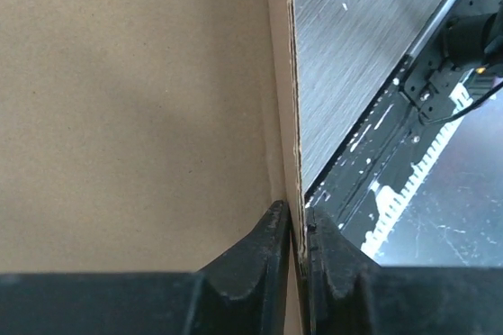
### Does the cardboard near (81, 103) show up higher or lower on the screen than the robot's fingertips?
In the picture, the cardboard near (81, 103) appears higher than the robot's fingertips.

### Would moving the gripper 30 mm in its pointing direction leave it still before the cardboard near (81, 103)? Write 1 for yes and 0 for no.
1

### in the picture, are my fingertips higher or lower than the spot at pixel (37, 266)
The fingertips are higher in the picture.

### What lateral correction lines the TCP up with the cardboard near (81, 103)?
Around 96 mm to the left.

